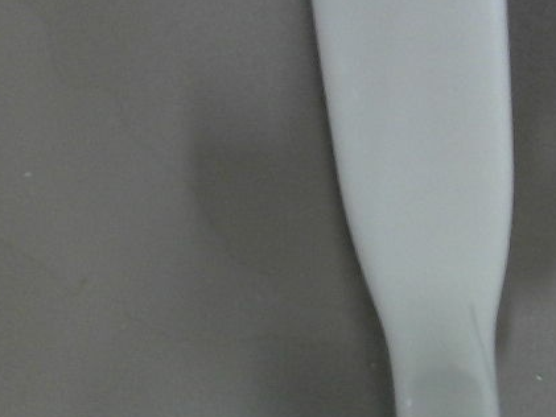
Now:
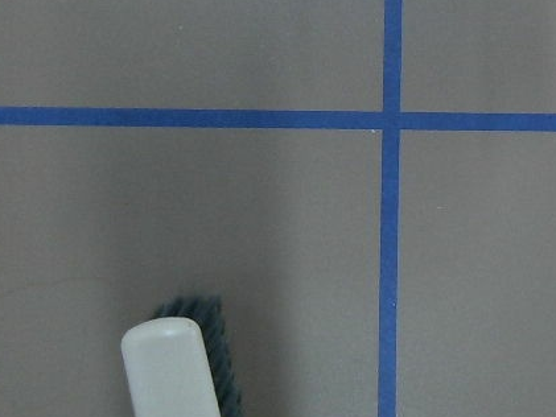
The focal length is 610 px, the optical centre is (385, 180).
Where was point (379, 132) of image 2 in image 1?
out of view
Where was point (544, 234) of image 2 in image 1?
out of view
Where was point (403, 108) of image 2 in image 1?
out of view
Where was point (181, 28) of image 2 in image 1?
out of view
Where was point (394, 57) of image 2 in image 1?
out of view
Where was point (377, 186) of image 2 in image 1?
out of view
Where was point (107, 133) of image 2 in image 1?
out of view
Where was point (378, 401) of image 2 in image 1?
out of view
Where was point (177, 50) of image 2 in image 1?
out of view
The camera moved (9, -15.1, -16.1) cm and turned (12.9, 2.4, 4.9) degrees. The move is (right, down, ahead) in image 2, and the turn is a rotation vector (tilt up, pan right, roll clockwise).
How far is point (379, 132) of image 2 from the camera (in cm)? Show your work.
Same point in image 1: out of view, so can't triangulate
Depth by eye ≈ 33.8 cm
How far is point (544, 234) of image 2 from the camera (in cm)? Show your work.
Same point in image 1: out of view, so can't triangulate
Depth by eye ≈ 34.1 cm
